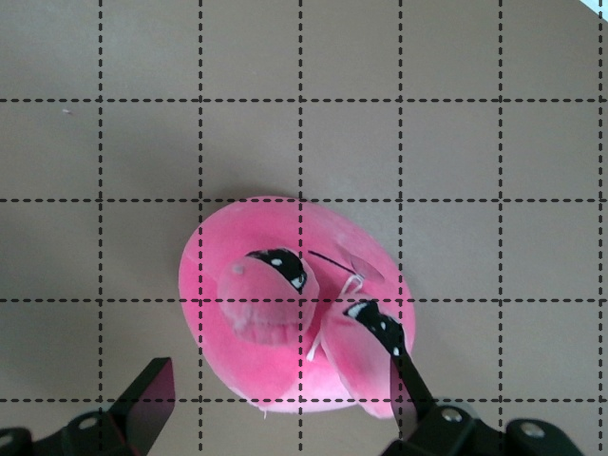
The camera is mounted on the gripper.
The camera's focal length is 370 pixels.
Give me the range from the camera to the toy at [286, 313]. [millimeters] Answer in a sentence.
The toy at [286, 313] sits about 167mm away.
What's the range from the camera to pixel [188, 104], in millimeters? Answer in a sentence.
It's roughly 336mm from the lens.
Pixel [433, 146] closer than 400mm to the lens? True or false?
true
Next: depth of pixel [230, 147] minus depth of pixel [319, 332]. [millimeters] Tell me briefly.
147mm behind.
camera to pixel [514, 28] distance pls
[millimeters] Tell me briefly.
Around 326mm.
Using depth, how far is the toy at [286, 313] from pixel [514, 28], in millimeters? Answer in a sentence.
My estimate is 334mm.
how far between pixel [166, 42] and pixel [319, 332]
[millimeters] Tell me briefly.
Close to 296mm.
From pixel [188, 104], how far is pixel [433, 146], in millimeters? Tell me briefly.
Around 228mm.
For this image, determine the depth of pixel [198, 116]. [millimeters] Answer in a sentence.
The depth is 337mm.
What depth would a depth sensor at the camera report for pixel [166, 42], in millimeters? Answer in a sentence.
The depth is 332mm.
